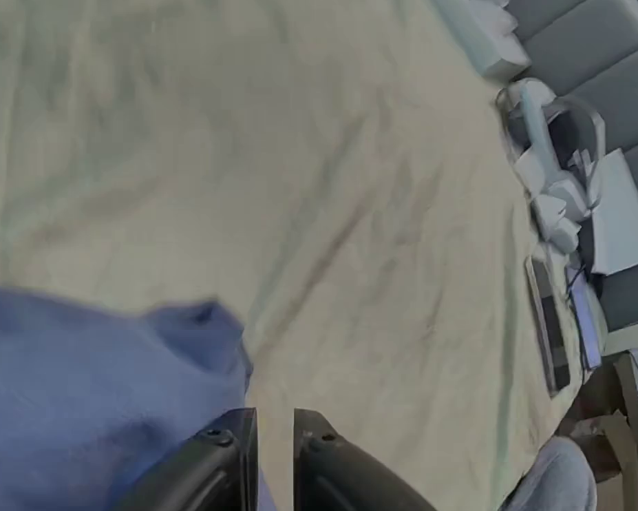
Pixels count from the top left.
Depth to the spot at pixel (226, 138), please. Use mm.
210 mm

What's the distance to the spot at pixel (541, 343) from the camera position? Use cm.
39.1 cm

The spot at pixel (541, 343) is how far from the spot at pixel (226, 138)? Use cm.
39.0 cm

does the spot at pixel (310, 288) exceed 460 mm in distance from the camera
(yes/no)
no

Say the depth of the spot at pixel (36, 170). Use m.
0.137 m

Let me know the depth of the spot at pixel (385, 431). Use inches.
8.3 in

